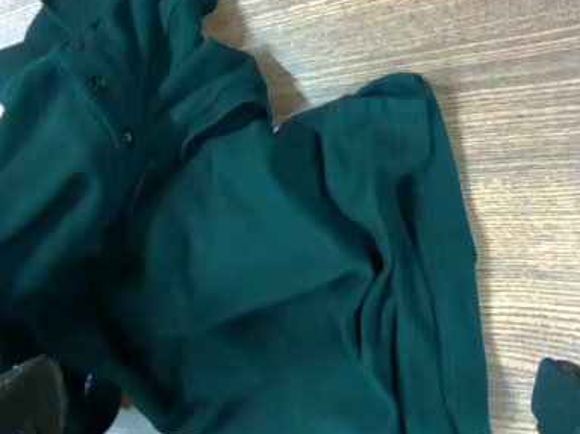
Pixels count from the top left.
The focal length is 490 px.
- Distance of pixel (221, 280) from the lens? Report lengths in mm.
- 279 mm
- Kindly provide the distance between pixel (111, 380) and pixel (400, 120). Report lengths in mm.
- 227 mm
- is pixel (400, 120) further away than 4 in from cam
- yep
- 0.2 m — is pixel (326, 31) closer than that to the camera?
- nope
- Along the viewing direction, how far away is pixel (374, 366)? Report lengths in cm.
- 25.9 cm
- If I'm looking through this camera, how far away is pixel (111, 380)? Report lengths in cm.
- 30.1 cm
